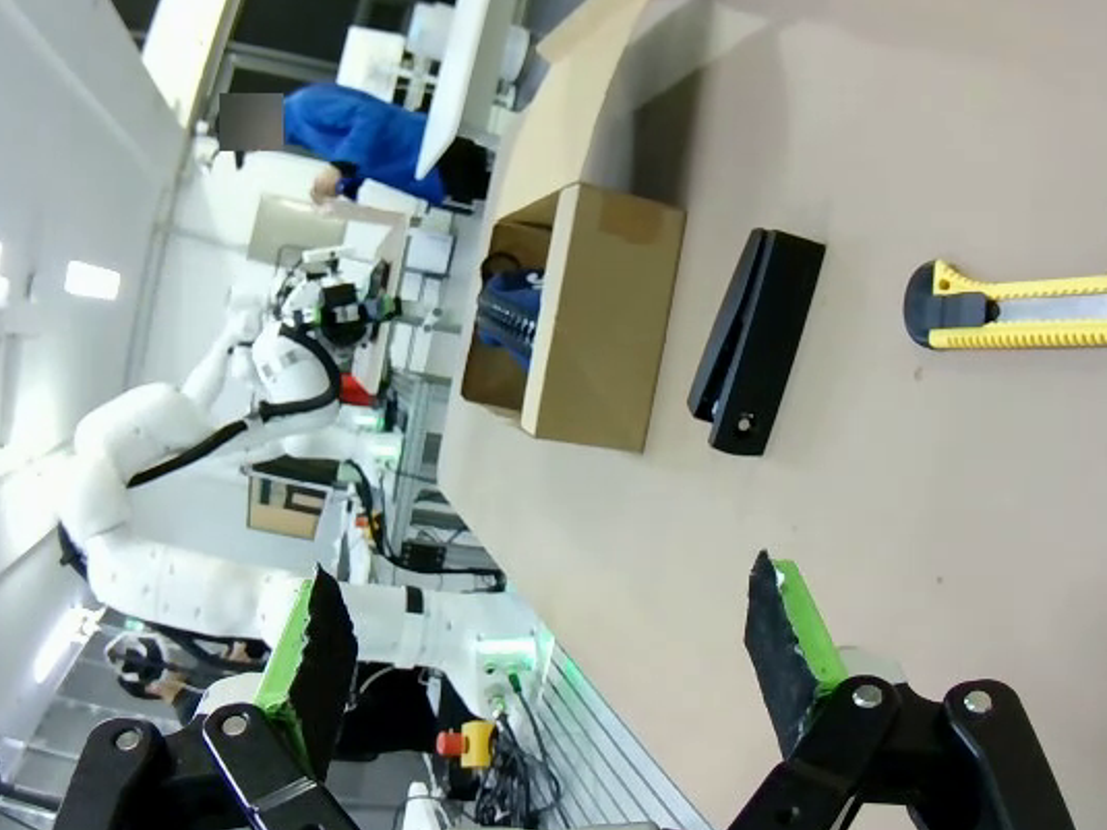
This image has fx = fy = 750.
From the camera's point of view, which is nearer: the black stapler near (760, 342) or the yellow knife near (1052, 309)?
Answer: the yellow knife
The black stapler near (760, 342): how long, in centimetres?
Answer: roughly 12.2 centimetres
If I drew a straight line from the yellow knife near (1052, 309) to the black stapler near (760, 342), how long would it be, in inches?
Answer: roughly 6.8 inches
